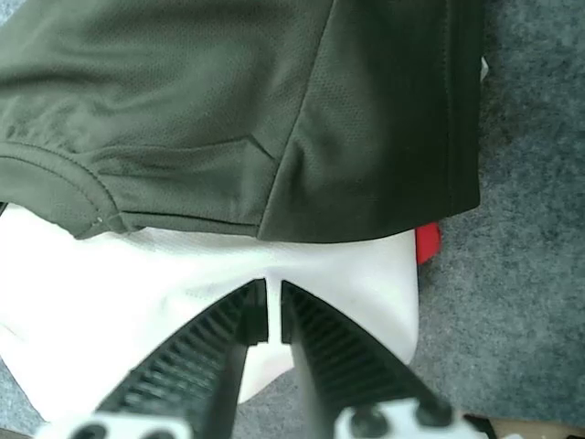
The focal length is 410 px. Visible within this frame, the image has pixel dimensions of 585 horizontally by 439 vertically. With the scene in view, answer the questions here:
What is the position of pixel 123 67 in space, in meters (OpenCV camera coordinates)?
(-0.063, -0.058, 0.156)

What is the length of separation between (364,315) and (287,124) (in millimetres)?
86

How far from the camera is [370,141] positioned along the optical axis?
150 millimetres

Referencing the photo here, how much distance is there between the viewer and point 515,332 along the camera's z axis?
223 mm

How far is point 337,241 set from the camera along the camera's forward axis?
154 millimetres

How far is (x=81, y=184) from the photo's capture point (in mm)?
149

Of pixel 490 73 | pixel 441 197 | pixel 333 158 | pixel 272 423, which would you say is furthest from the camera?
pixel 272 423

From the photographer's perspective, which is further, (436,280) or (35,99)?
(436,280)

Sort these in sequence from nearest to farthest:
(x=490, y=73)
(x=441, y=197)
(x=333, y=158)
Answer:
(x=333, y=158) < (x=441, y=197) < (x=490, y=73)

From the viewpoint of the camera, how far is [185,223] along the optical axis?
0.143 m

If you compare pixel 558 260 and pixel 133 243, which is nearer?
pixel 133 243

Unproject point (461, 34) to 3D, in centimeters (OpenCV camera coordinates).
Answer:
(6.6, -7.2, 16.0)

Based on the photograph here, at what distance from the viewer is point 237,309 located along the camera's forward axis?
0.374ft

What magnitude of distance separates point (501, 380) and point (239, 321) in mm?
185

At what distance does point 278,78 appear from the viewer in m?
0.151

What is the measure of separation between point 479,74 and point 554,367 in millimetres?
161

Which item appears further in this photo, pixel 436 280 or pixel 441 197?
pixel 436 280

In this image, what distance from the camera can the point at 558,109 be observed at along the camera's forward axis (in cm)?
20.5

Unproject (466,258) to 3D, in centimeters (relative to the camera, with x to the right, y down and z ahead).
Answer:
(9.4, 2.0, 22.2)

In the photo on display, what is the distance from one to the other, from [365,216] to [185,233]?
0.221 feet

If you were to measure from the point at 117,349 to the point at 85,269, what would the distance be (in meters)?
0.033

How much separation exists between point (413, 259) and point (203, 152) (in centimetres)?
10.1

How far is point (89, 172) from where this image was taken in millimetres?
150
